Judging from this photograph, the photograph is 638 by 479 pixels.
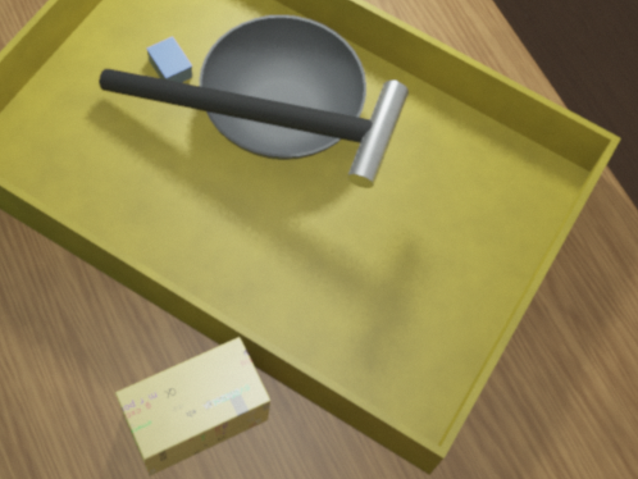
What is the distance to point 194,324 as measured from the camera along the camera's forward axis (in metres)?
1.024

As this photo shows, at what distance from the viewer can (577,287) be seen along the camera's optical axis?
1.091m

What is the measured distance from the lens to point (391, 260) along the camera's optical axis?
1.083m

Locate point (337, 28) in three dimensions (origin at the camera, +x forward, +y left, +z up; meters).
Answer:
(1.189, -0.022, 0.246)

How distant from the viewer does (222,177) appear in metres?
1.108

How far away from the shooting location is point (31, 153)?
3.617ft

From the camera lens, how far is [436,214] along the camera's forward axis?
3.642ft

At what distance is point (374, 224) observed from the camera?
3.606 feet

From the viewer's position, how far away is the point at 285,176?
43.90 inches

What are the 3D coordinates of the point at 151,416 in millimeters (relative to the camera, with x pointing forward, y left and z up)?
(924, 151, -160)

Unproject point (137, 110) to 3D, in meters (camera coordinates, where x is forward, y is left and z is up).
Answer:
(1.135, 0.202, 0.143)

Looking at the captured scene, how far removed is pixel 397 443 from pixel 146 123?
446 mm

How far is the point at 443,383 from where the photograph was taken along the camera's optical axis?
3.385 feet

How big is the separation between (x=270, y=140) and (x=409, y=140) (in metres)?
0.156

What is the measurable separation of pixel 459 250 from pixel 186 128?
12.90 inches

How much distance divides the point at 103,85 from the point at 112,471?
410 millimetres

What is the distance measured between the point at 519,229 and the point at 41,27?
0.562m
